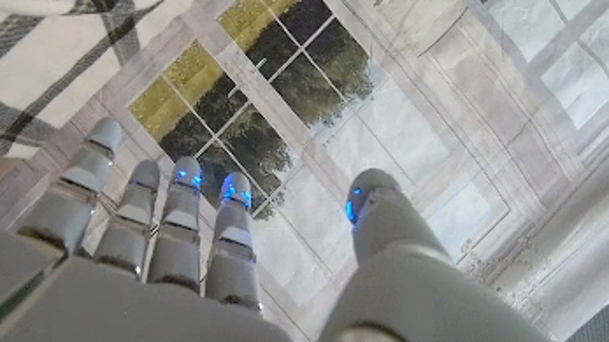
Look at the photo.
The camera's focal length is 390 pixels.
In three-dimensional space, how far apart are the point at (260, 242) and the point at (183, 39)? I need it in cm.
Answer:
I'd say 32.8 centimeters.
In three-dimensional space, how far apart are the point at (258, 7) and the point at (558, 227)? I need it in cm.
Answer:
I'd say 61.5 centimeters.
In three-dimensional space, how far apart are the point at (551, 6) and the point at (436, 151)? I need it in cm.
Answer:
I'd say 29.2 centimeters.
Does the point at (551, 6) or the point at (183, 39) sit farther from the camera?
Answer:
That would be the point at (551, 6).
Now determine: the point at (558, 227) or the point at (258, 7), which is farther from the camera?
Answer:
The point at (558, 227), by depth.
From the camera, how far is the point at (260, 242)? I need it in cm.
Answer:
About 63.9 centimeters.
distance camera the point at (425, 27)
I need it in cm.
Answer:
71.3 centimeters or so.
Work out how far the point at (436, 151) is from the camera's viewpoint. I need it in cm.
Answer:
Depth: 72.1 centimeters.
